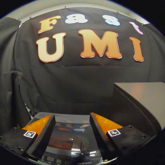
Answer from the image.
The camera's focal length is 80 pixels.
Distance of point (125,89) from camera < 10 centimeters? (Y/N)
N

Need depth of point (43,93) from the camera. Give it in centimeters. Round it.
Close to 72 centimeters.

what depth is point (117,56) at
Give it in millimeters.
Its depth is about 585 millimeters.

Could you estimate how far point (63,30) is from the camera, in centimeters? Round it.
55 centimeters from the camera.

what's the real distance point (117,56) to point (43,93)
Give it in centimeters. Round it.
Around 85 centimeters, point to point.

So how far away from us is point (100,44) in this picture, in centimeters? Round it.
Estimated at 56 centimeters.

